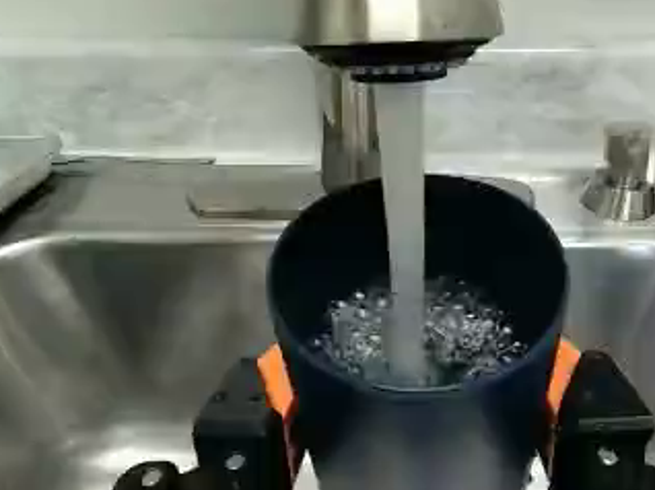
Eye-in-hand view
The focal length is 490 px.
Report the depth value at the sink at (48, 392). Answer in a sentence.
The distance from the camera to the sink at (48, 392) comes out to 41.4 cm.

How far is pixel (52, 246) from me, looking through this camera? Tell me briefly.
In camera coordinates, pixel (52, 246) has a depth of 38.4 cm.

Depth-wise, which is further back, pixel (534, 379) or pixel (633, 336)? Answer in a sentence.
Between pixel (534, 379) and pixel (633, 336), the more distant from the lens is pixel (633, 336).

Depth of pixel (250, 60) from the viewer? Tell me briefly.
Pixel (250, 60) sits 42.0 cm from the camera.

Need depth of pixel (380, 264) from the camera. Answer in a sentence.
From the viewpoint of this photo, pixel (380, 264) is 15.1 cm away.

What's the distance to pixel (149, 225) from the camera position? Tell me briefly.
Pixel (149, 225) is at a depth of 38.4 cm.

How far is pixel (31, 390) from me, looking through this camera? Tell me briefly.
Looking through the camera, pixel (31, 390) is about 40.5 cm away.

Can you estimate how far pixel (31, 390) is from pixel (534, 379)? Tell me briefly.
distance from pixel (534, 379) to pixel (31, 390) is roughly 40.9 cm

